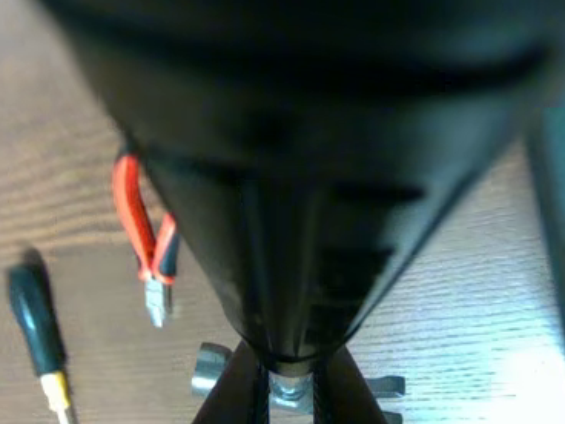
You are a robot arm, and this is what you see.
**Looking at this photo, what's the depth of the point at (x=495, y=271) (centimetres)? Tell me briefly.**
It's 24.4 cm away.

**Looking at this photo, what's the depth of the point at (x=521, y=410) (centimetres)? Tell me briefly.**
It's 24.8 cm away.

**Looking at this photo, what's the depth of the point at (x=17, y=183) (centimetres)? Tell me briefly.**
It's 35.1 cm away.

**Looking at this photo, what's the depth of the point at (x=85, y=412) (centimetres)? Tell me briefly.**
It's 35.1 cm away.

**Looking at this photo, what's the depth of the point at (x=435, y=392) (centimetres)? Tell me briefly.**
It's 26.2 cm away.

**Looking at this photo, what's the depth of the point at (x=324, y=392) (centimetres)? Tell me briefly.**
It's 7.4 cm away.

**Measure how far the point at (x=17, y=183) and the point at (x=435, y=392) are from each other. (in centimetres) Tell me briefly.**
They're about 30.1 cm apart.

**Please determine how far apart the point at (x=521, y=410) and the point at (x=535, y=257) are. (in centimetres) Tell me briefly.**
7.8 cm

